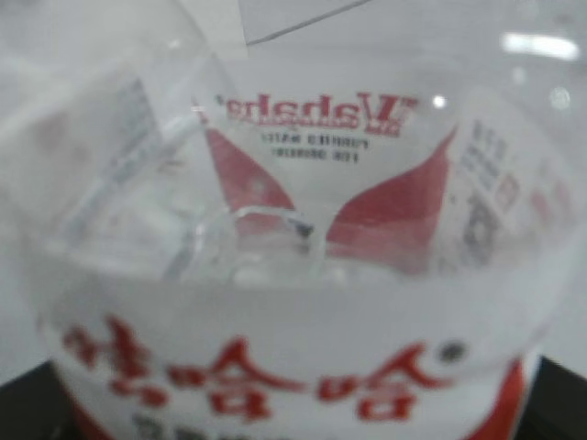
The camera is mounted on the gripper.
How far is the spot at pixel (9, 396) from me, looking through this camera, in centimeters? Answer in JSON.
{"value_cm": 6.5}
Depth reading at the spot at pixel (1, 342), in centimeters? Answer in JSON.
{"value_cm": 17.1}
What's the distance from my viewpoint to the spot at pixel (511, 417), in centimeters? Answer in JSON.
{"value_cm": 6.1}
